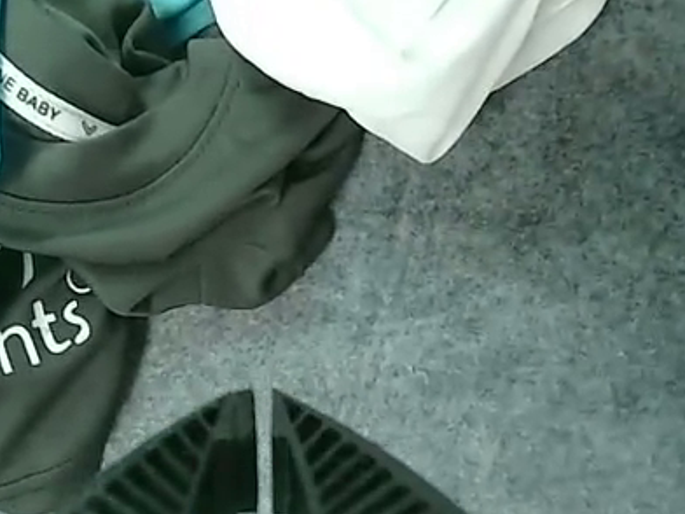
**Question:** Which is the far one, point (62, 334) or point (512, 27)?
**Answer:** The more distant is point (62, 334).

**Question:** What's the camera's distance to point (299, 105)?
**Answer:** Roughly 23.6 cm from the viewpoint.

**Question:** Let me know the depth of point (677, 128).
**Answer:** 25.2 cm.

